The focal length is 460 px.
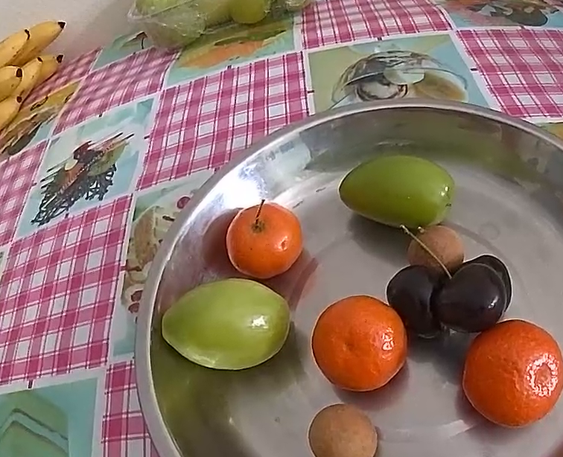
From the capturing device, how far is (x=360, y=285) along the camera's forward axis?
0.214 m

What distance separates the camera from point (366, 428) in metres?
0.154

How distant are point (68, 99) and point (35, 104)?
0.077m

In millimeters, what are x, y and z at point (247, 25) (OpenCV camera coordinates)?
(-39, -205, 426)

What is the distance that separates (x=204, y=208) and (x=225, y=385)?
8.9cm

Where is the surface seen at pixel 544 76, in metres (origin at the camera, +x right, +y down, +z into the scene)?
(0.183, -0.126, 0.287)

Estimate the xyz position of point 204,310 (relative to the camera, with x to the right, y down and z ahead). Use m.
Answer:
(-0.032, 0.033, 0.184)

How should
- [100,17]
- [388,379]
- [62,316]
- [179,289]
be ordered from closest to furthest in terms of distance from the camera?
1. [388,379]
2. [179,289]
3. [62,316]
4. [100,17]

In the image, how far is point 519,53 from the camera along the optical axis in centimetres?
30.9

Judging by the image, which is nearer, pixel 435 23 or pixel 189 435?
pixel 189 435

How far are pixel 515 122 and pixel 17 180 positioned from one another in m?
0.406

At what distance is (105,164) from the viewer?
34.5cm

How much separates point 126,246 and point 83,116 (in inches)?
7.98

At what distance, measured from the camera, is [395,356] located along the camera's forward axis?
160mm

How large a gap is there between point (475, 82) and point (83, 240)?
0.287m

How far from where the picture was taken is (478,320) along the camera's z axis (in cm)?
15.3

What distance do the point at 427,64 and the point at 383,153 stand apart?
0.384ft

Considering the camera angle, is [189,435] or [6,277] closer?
[189,435]

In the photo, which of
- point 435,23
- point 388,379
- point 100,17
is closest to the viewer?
point 388,379

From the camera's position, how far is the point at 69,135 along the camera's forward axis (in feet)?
1.294

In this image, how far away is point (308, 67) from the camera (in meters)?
0.346

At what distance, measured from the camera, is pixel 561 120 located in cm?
25.4

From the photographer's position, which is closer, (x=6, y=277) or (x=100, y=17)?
(x=6, y=277)
